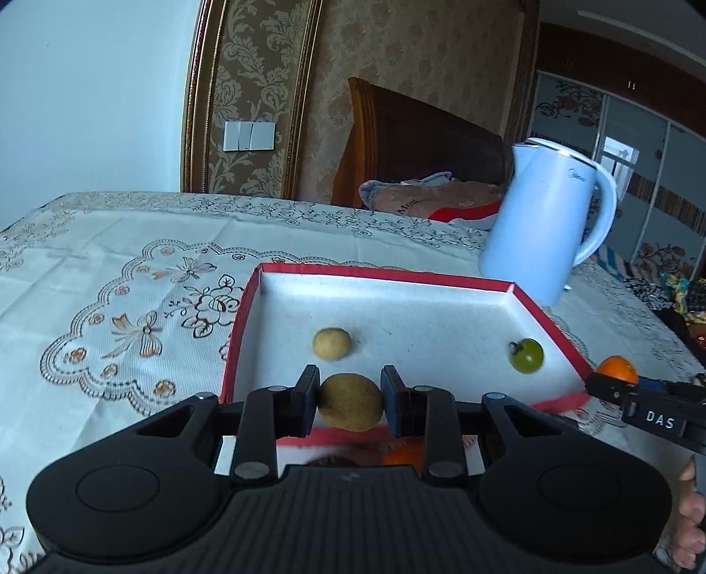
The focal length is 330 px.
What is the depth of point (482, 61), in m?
1.687
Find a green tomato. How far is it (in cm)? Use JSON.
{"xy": [527, 356], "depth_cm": 27.9}
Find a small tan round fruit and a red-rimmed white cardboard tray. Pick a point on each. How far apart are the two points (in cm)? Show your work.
Small tan round fruit: at (331, 343), depth ~ 26.1 cm
Red-rimmed white cardboard tray: at (241, 325), depth ~ 25.2 cm
Offset in the image plane ~ 7.3 cm
Depth offset = 26.1 - 25.2 = 0.9 cm
Straight-line distance = sqrt(offset in the image plane**2 + depth offset**2) = sqrt(7.3**2 + 0.9**2) = 7.4 cm
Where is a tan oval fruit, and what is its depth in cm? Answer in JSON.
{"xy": [351, 402], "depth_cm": 13.4}
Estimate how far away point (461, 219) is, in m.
1.202
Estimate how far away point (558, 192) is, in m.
0.373
